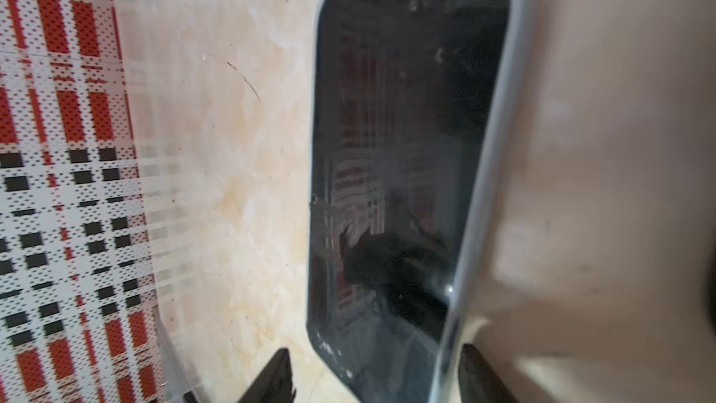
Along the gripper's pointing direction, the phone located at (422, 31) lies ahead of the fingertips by 2.9 cm.
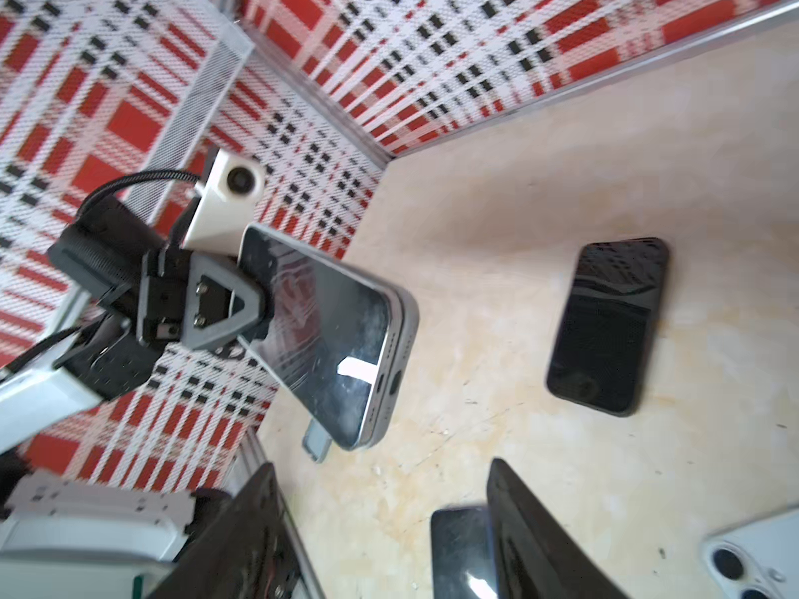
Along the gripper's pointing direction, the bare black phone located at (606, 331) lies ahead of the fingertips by 18.7 cm.
